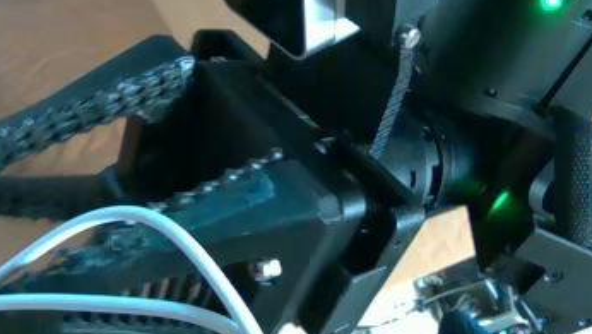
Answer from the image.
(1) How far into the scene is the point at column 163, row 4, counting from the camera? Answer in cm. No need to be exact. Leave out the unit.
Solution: 93
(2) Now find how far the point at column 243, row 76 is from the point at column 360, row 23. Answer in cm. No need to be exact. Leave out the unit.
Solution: 5
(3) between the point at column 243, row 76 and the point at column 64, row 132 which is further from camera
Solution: point at column 243, row 76
